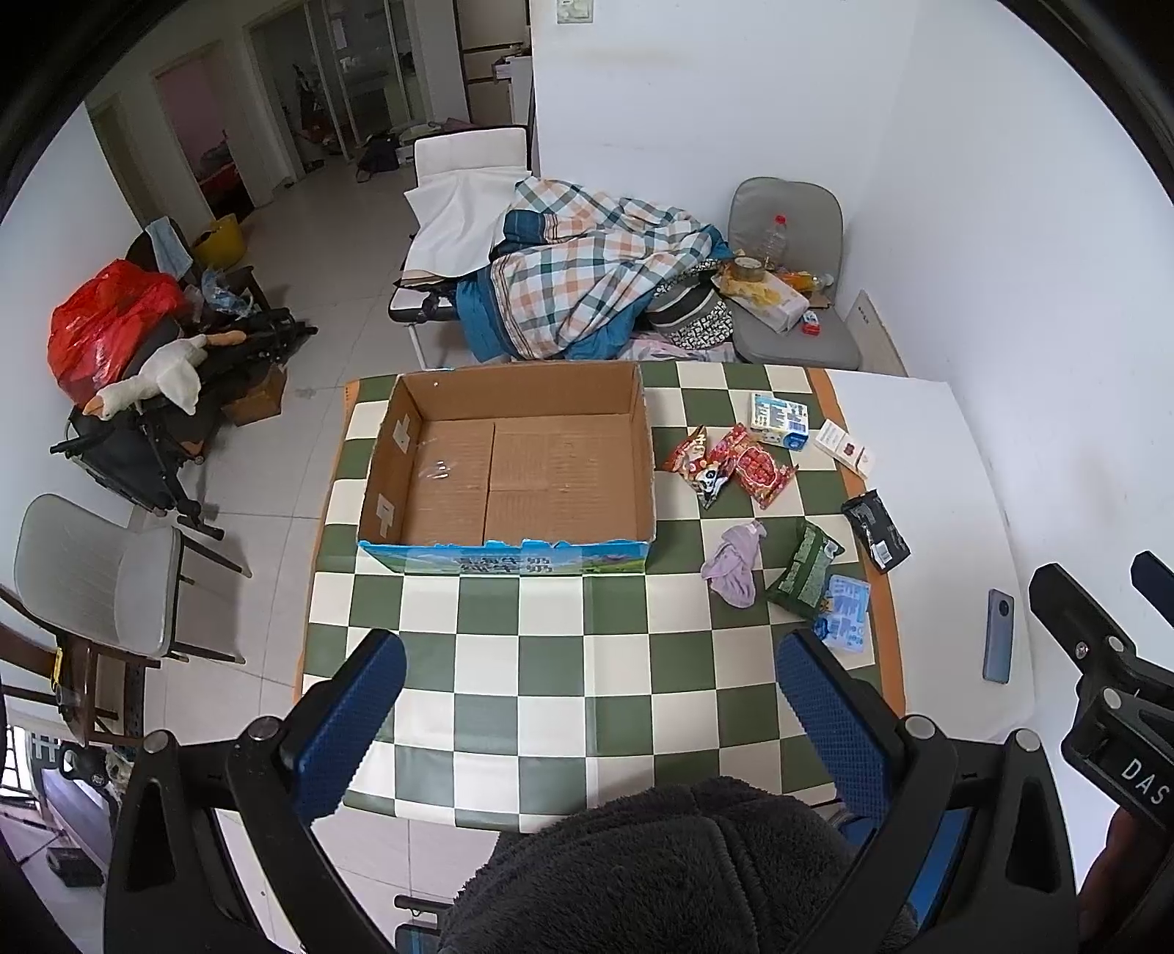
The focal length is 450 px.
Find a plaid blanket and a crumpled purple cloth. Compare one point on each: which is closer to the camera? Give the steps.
Plaid blanket: pixel (588, 287), depth ~ 104.8 cm
Crumpled purple cloth: pixel (734, 564), depth ~ 51.2 cm
Compare the depths: 51.2 < 104.8
Answer: crumpled purple cloth
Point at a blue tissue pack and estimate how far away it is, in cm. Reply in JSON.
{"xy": [844, 610], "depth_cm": 48.5}
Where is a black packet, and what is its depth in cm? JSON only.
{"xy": [877, 530], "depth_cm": 55.1}
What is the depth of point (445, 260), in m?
1.150
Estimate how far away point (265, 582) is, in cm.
124.1
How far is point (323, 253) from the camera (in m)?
2.092
